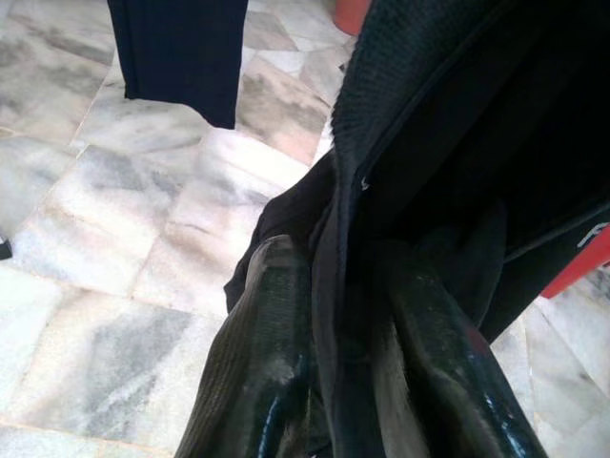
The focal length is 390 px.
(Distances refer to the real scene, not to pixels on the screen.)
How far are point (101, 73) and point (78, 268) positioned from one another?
0.633 metres

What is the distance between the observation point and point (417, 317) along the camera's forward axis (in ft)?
0.207

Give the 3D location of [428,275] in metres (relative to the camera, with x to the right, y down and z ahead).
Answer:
(0.022, 0.009, 0.072)

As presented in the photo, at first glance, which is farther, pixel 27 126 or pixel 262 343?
pixel 27 126

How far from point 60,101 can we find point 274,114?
58.2 cm

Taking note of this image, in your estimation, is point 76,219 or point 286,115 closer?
point 76,219

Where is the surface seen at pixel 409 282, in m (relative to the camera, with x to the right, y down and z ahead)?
(0.018, 0.010, 0.070)

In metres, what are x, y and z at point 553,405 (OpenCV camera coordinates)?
(0.559, 0.410, 0.883)

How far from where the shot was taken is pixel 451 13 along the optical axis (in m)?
0.065

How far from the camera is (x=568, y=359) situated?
3.140 feet

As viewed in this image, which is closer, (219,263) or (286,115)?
(219,263)

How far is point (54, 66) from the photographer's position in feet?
3.548

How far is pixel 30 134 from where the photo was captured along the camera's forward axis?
93.9 cm

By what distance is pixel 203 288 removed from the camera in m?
0.827

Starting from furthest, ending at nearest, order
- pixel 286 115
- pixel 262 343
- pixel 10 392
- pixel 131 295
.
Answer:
pixel 286 115 → pixel 131 295 → pixel 10 392 → pixel 262 343

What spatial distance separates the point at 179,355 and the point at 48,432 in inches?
9.07

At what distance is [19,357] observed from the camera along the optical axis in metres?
0.678

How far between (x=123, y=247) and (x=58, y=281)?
0.137 meters

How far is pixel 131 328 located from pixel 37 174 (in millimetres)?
450

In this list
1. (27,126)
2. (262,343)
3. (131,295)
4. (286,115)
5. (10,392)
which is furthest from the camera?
(286,115)

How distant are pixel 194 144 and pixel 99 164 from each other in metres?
0.240

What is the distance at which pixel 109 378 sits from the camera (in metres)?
0.693

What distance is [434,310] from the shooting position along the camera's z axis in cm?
6.4
